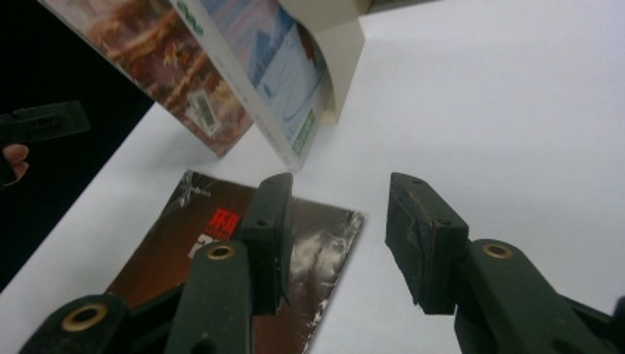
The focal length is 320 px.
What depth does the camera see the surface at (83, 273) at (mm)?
337 millimetres.
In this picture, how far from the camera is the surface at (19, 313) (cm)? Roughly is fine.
34 centimetres.
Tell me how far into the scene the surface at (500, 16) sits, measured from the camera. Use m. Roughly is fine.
0.30 metres.
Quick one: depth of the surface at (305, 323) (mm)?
208 millimetres.
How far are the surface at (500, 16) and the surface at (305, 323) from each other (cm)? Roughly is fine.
32 centimetres.
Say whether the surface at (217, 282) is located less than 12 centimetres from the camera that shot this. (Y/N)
Y.
